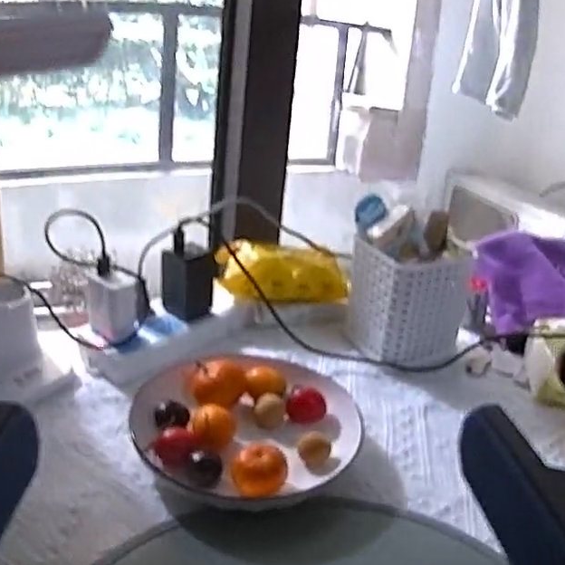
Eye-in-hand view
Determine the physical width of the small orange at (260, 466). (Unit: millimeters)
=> 38 mm
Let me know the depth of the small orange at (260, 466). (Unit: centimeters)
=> 34.7 cm
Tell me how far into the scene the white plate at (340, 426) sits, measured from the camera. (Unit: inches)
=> 16.6 in
